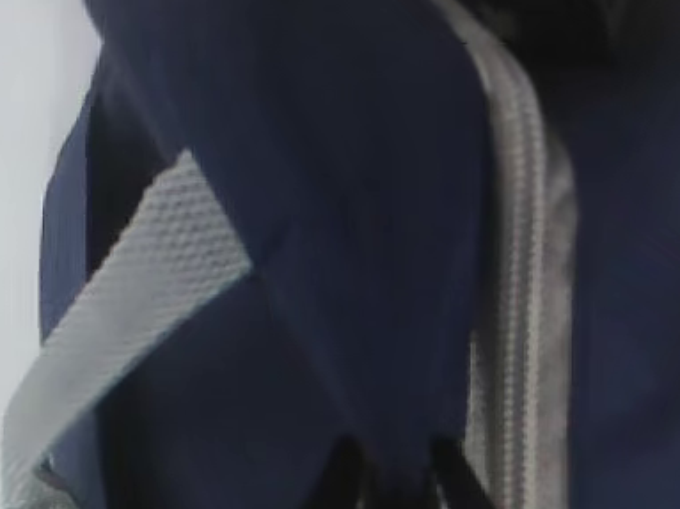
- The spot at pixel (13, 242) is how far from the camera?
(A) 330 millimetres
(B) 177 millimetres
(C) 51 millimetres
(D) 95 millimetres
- (A) 330 millimetres
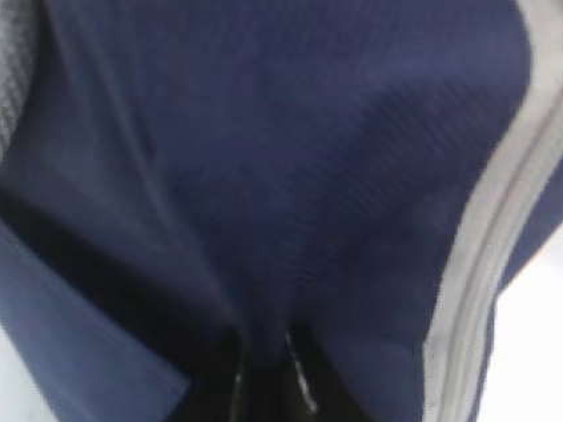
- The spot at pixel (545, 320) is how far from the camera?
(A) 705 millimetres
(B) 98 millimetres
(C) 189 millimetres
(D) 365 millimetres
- (D) 365 millimetres
